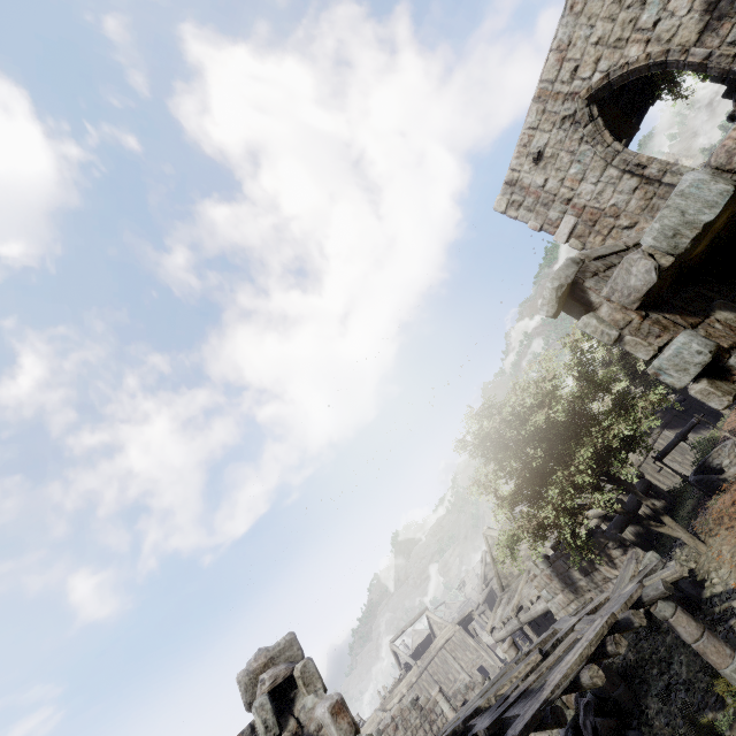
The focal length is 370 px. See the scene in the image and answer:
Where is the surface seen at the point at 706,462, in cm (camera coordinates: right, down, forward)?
(1257, 352, 1366)

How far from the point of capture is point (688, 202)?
3785 millimetres

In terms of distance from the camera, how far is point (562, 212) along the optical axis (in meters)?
9.80

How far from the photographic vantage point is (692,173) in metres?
3.70

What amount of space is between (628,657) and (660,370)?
11.3 m

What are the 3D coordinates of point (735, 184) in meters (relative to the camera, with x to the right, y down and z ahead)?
(3.54, -1.77, 3.54)

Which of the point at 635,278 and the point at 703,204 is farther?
the point at 635,278

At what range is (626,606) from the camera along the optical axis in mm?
7691

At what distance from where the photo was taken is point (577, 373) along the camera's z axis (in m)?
12.5

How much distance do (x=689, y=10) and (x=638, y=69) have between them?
3.29 ft

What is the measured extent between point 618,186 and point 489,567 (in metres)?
54.2

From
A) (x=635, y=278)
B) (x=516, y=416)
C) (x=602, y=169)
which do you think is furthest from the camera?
(x=516, y=416)

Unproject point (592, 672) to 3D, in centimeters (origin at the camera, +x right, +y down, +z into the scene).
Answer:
(373, 504, 610)

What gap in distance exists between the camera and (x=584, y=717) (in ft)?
31.4

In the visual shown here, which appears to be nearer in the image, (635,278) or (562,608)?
(635,278)

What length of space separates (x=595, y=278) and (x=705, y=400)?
1.88m

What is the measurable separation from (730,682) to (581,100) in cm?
1259

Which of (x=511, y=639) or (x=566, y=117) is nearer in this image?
(x=566, y=117)

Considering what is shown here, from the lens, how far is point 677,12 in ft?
23.0

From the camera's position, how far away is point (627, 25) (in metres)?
7.61

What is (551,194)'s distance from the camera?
32.4 ft

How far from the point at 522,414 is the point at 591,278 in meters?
7.28

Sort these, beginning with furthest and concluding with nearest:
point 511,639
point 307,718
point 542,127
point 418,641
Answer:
point 418,641
point 511,639
point 542,127
point 307,718
